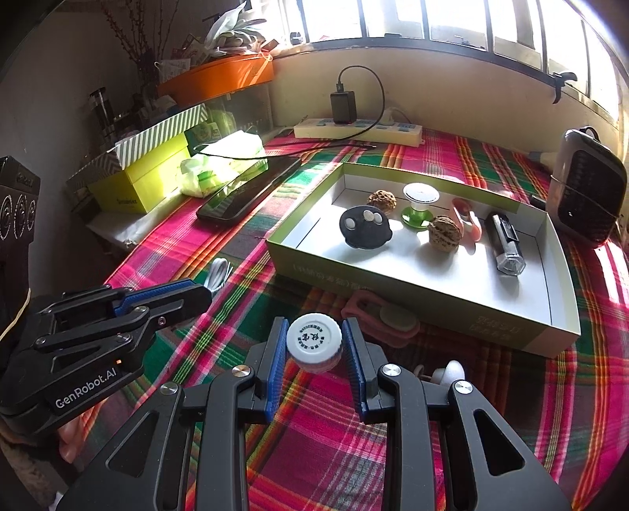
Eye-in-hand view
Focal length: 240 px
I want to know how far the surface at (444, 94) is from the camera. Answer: 35.9cm
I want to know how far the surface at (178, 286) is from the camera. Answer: 13.4cm
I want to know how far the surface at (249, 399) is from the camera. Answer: 6.9cm
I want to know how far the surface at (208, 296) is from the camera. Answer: 13.8cm
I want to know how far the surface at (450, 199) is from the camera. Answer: 21.2cm
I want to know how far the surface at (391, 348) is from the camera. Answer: 14.2cm
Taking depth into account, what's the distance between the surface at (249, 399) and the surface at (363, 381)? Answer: 3.8cm
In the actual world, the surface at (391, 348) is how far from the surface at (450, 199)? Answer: 16.6cm
